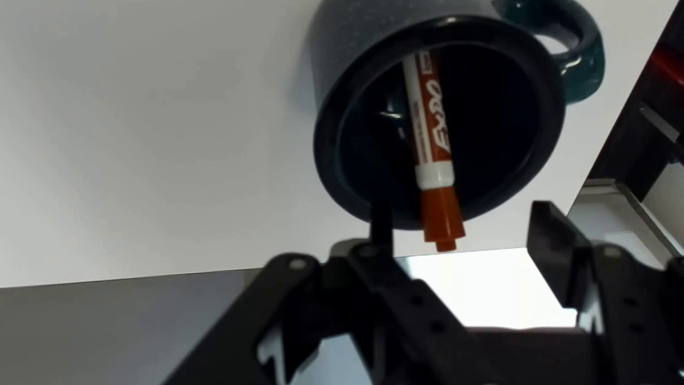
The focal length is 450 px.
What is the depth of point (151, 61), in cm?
22.2
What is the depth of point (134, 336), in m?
0.949
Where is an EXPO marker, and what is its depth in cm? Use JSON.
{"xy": [432, 139], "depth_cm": 18.9}
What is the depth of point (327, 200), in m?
0.303
